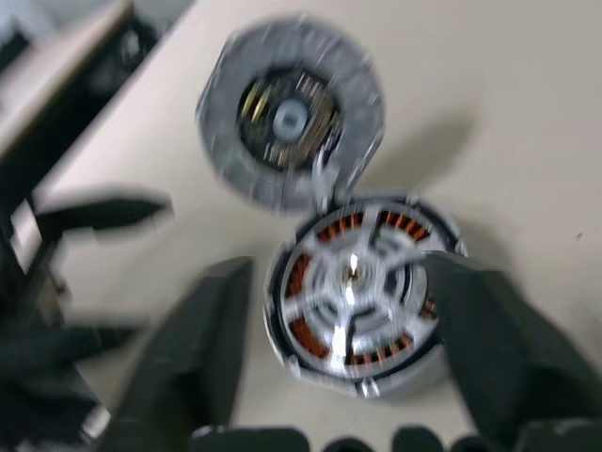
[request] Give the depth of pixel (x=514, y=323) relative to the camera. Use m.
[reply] About 0.068 m
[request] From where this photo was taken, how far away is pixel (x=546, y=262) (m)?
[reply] About 0.149 m
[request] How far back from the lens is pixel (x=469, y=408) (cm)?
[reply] About 7.6 cm
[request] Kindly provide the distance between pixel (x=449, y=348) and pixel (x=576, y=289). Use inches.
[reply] About 3.5 in
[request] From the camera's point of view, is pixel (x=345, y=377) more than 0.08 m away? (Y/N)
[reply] Y
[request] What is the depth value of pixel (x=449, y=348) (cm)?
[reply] About 8.6 cm
